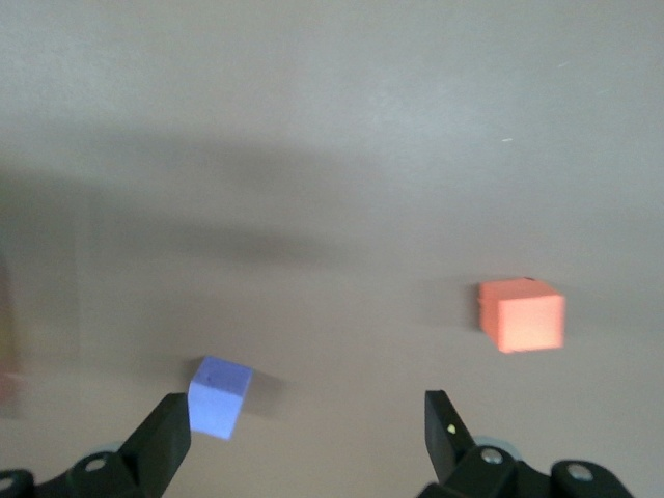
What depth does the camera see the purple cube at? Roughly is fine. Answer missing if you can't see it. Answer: Roughly 44 cm.
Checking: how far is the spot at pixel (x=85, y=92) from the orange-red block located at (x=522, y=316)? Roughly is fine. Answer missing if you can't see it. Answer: Roughly 50 cm.
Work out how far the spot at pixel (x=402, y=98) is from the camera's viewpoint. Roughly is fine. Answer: Roughly 41 cm.
